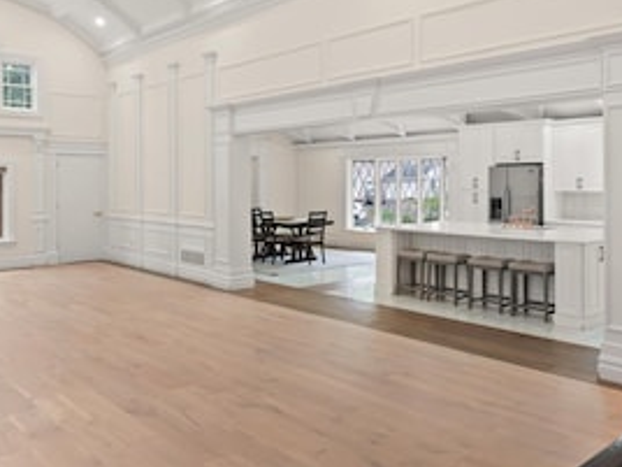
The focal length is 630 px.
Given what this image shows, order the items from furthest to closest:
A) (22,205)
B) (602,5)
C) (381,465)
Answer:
(22,205)
(602,5)
(381,465)

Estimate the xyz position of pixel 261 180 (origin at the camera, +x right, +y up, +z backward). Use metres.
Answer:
(-1.12, 1.36, -15.49)

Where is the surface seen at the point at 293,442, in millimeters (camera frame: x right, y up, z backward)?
(-72, -1204, -3813)

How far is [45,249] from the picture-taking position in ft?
39.8

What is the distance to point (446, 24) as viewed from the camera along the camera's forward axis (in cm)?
577

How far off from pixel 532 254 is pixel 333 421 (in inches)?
157

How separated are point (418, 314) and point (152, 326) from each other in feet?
9.50

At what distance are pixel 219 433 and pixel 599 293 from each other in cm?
435

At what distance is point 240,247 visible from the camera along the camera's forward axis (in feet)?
30.5

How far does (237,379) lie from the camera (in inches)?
198

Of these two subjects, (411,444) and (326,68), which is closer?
(411,444)

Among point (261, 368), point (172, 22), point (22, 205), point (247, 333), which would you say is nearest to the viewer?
point (261, 368)

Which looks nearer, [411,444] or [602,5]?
[411,444]

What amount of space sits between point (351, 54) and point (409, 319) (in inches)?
119

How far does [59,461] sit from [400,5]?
4950mm

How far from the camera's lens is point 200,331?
263 inches

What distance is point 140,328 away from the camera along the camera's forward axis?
6.86 metres

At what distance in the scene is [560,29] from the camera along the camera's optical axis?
479 centimetres

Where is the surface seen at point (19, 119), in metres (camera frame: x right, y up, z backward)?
(-5.08, 2.08, -11.78)

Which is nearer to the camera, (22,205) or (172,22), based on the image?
(172,22)

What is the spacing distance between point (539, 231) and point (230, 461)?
496cm

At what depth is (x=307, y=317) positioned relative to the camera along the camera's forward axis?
7.25 meters

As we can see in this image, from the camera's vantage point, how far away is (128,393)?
4800mm
